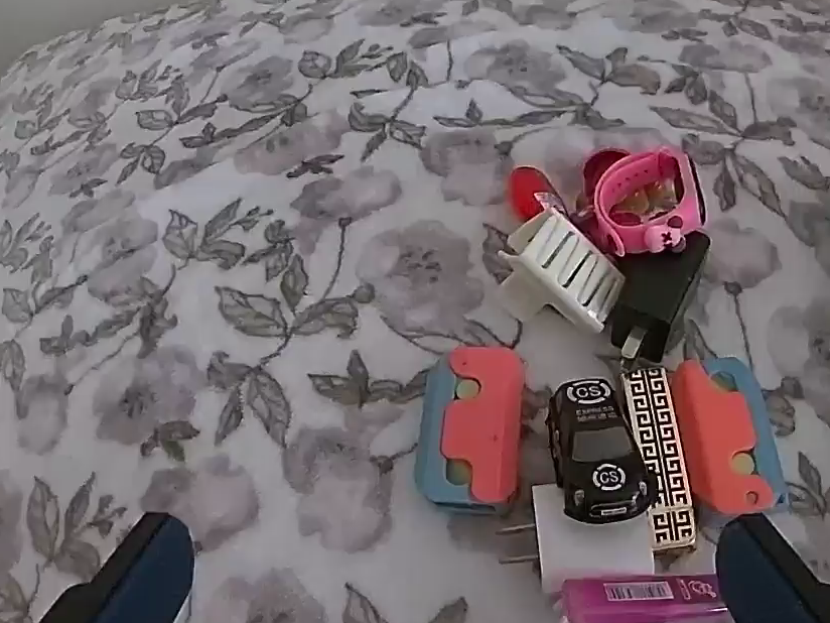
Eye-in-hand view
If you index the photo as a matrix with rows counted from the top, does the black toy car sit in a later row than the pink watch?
yes
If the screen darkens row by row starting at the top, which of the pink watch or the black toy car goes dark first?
the pink watch
